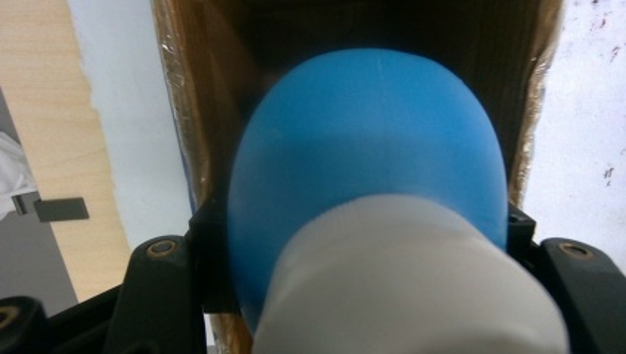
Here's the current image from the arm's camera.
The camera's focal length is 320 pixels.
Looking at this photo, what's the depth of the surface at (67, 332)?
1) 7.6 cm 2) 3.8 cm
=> 1
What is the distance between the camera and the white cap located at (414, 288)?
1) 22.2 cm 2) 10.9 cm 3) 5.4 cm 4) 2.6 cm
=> 3
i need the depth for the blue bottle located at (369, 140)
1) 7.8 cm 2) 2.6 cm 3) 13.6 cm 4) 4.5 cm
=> 1
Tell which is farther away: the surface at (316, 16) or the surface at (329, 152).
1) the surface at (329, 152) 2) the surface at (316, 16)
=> 2
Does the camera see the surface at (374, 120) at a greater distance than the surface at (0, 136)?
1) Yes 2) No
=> 2
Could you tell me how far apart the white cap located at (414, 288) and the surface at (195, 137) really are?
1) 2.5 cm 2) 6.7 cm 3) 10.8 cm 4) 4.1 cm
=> 2
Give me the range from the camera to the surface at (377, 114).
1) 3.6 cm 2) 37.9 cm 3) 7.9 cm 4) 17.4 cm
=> 3
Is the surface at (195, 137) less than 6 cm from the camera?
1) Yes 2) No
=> 2
